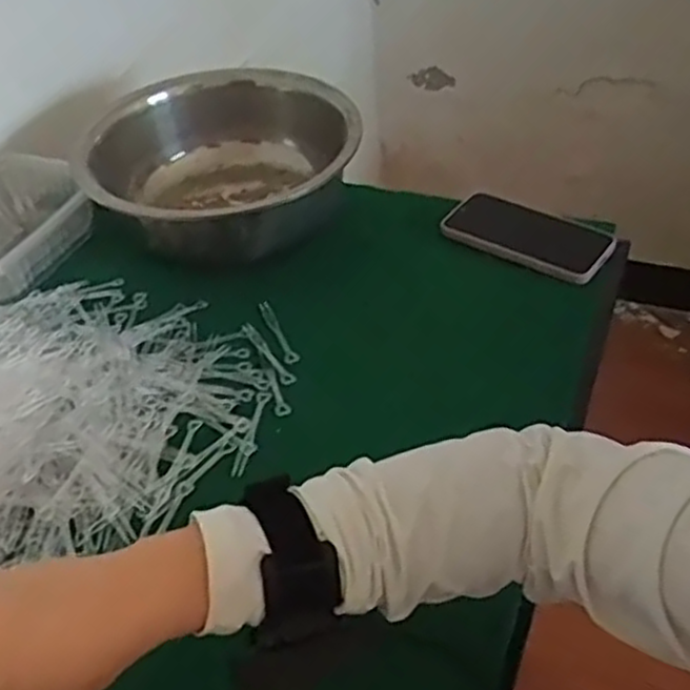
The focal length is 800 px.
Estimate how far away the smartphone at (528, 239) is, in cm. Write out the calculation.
Edges: (451, 210), (604, 263)
Physical size parallel to the image plane ≈ 15.6 cm
Size in the image = sqrt((604 - 451)^2 + (263 - 210)^2) = 162 px
Depth = focal length * physical size / size in the image = 800 * 15.6 / 162 = 77.0 cm
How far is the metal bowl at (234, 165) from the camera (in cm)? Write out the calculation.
Edges: (72, 160), (353, 158)
Physical size parallel to the image plane ≈ 28.1 cm
Size in the image = sqrt((353 - 72)^2 + (160 - 158)^2) = 281 px
Depth = focal length * physical size / size in the image = 800 * 28.1 / 281 = 80.0 cm
